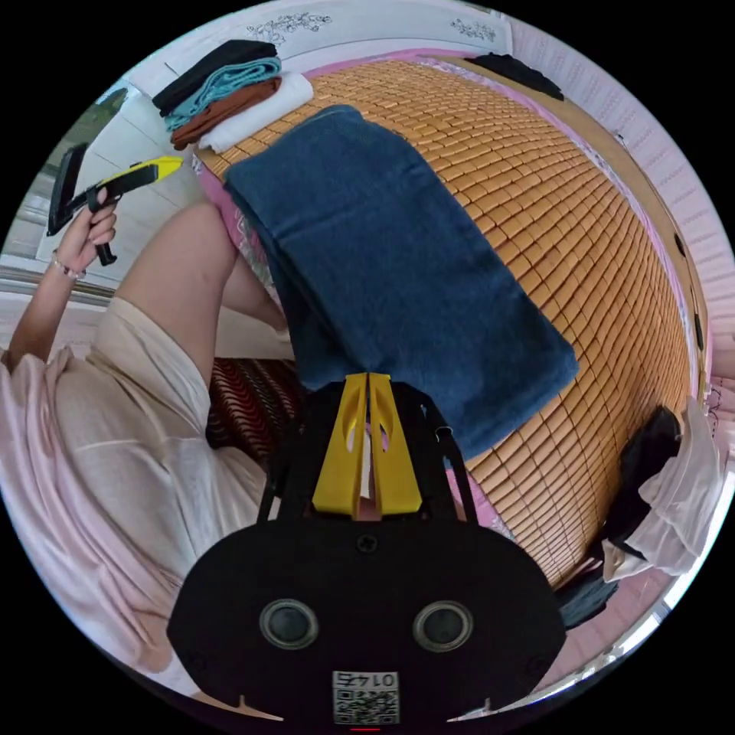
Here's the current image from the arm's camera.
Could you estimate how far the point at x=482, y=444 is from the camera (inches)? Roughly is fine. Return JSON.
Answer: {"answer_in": 9}
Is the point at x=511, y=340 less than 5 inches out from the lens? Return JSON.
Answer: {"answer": false}
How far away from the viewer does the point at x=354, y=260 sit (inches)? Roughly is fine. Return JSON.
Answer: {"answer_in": 9}
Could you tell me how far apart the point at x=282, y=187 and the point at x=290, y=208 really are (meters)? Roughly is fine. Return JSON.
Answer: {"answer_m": 0.05}
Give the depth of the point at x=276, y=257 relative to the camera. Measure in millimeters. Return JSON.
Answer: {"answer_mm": 226}
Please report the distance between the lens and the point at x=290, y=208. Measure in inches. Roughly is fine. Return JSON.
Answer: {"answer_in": 9}
